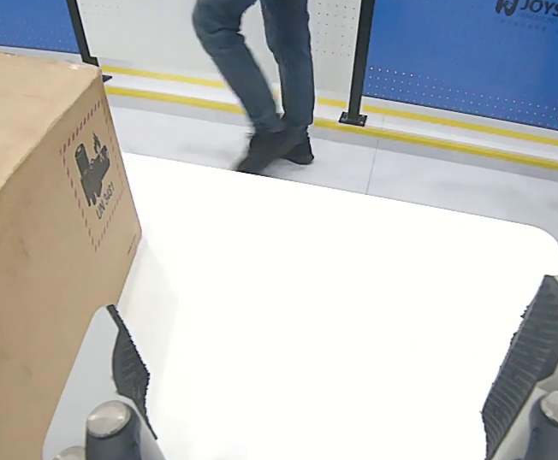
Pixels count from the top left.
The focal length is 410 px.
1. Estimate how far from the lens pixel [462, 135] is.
Roughly 80.5 in.
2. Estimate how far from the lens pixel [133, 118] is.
Roughly 83.6 in.
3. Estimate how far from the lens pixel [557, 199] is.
Roughly 65.5 in.
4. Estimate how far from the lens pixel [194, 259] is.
Roughly 16.8 in.
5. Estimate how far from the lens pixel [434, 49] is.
Roughly 76.6 in.
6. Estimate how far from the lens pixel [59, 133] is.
Roughly 11.0 in.
